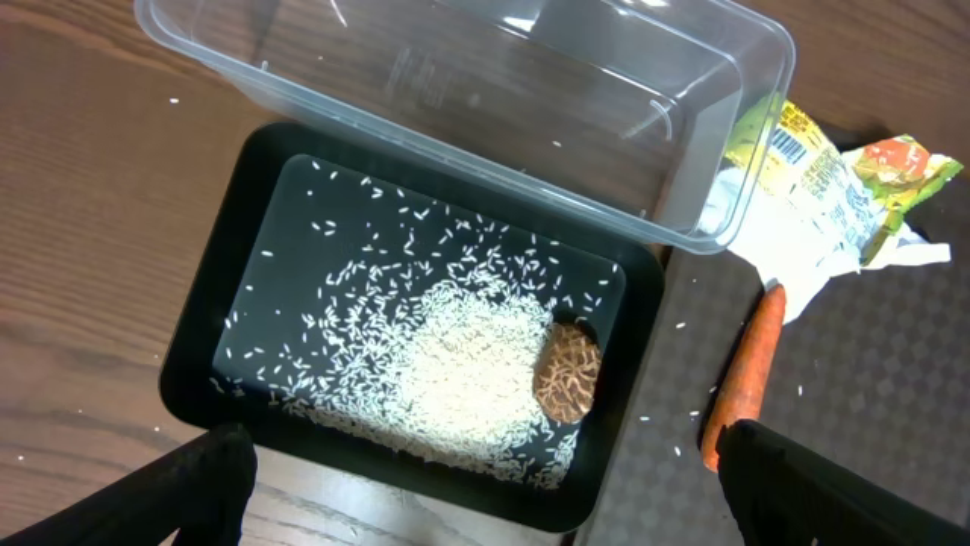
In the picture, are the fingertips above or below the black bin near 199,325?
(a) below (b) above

a

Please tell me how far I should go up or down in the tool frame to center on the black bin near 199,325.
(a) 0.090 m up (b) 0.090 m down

b

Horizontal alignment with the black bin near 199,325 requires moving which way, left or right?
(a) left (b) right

a

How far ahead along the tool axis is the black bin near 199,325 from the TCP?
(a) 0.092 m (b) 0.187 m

b

